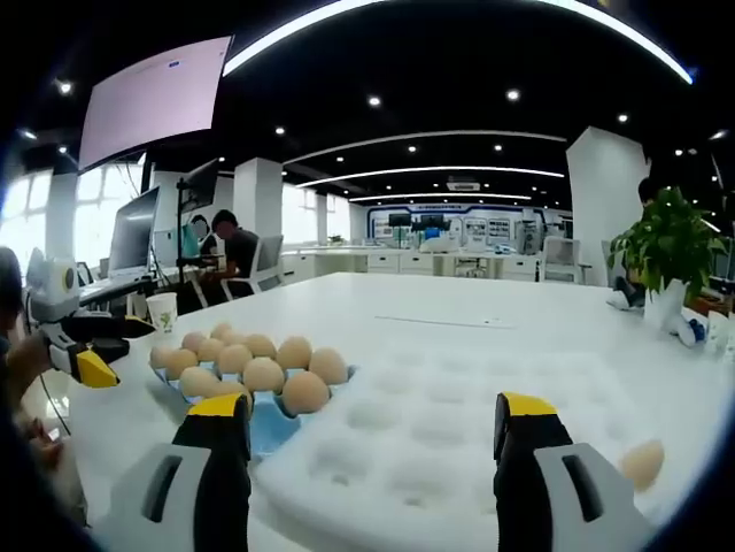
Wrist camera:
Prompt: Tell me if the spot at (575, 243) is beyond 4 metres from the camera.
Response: no

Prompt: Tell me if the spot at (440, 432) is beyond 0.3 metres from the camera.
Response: no

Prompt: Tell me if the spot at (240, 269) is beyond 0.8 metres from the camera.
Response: yes

